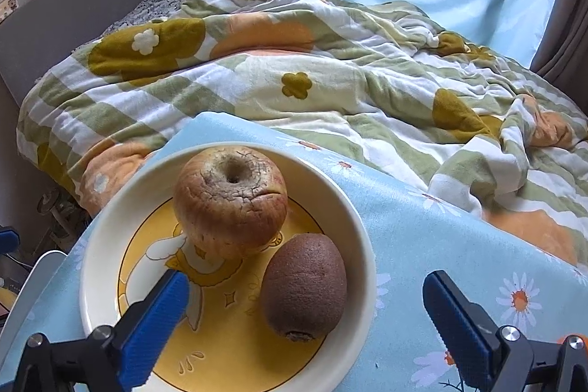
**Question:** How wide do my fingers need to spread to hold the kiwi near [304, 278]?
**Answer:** about 4.7 cm

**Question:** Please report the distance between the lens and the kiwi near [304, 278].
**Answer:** about 14.2 cm

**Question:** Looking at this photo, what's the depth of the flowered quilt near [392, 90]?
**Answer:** about 54.6 cm

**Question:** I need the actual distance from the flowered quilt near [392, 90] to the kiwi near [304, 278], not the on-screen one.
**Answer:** about 52.0 cm

